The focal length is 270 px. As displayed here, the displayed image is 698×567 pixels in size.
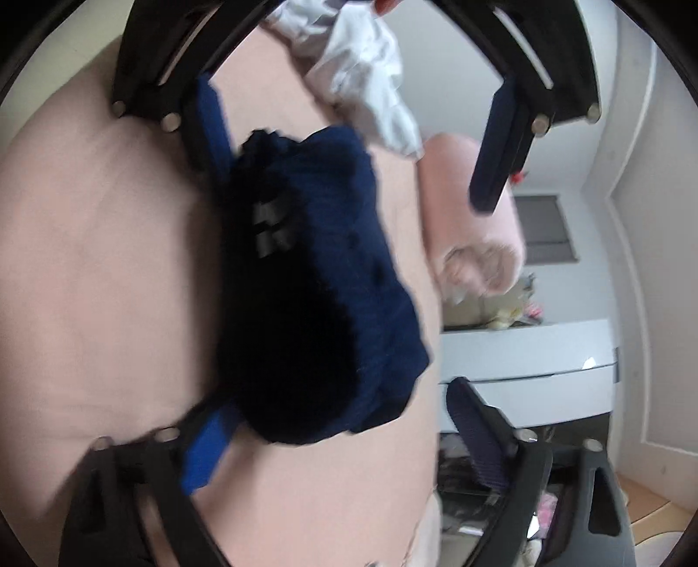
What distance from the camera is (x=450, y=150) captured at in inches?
35.72

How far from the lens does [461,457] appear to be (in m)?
1.759

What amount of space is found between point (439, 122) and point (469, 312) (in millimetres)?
1687

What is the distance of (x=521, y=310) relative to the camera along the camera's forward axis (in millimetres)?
1886

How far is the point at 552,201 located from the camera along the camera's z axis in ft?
7.737

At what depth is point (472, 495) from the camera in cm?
160.9

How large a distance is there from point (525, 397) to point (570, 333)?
62.0 cm

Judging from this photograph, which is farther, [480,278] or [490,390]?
[490,390]

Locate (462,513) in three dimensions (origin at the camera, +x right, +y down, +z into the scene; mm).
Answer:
(910, 1700, 1577)

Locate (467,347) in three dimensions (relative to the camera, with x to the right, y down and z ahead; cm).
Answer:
(90.0, 34.5, 194.9)

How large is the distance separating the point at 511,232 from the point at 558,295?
69.48 inches

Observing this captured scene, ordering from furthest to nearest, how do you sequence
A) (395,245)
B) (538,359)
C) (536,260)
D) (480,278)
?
(536,260) → (538,359) → (480,278) → (395,245)

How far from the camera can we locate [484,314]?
2.048 m

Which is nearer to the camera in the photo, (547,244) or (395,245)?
(395,245)

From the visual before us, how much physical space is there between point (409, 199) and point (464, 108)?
174.4 cm

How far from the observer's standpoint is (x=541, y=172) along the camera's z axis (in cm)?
224.6

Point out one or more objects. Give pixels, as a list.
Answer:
- crumpled white garment (367,87)

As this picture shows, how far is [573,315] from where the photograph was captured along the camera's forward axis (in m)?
1.892
